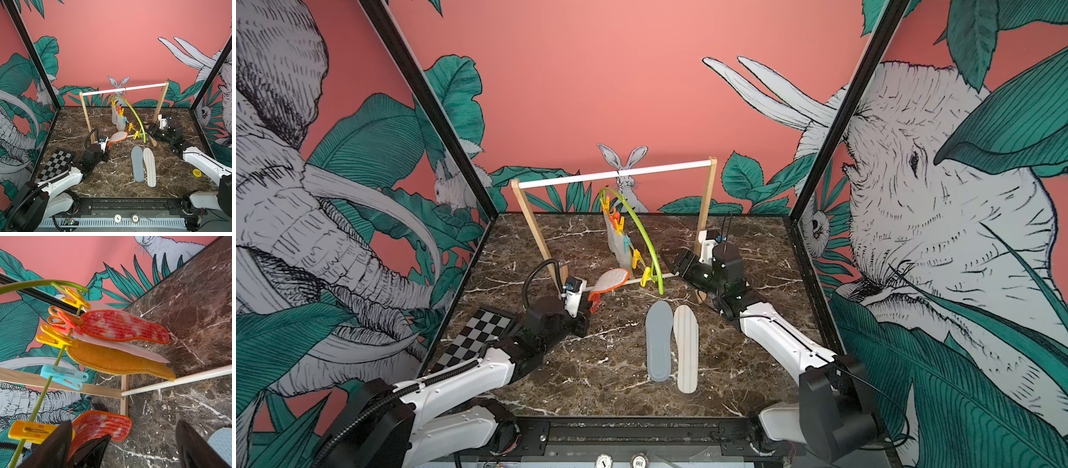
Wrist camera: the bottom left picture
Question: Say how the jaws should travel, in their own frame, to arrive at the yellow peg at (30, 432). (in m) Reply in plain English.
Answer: The fingertips will meet the yellow peg at (30, 432) after a gripper-frame move of 0.087 meters to the left, 0.035 meters down and 0.019 meters forward.

